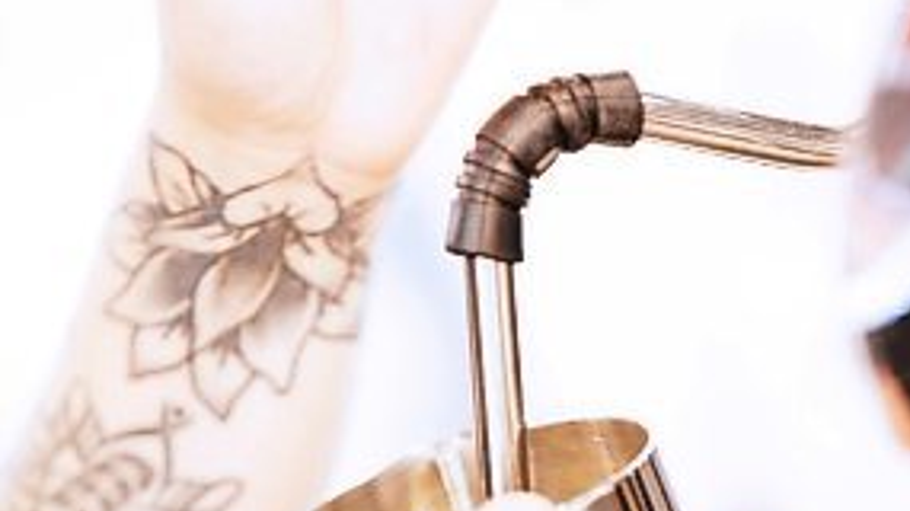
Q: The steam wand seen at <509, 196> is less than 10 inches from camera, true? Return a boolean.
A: false
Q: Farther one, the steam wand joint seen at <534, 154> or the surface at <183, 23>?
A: It would be the surface at <183, 23>.
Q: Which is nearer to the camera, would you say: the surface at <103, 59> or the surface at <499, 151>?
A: I'd say the surface at <499, 151>.
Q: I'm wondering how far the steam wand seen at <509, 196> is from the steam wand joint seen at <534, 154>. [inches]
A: Roughly 0.5 inches.
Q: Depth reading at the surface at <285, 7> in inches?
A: The camera is 27.2 inches from the surface at <285, 7>.
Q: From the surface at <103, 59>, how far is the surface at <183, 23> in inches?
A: They're about 1.6 inches apart.
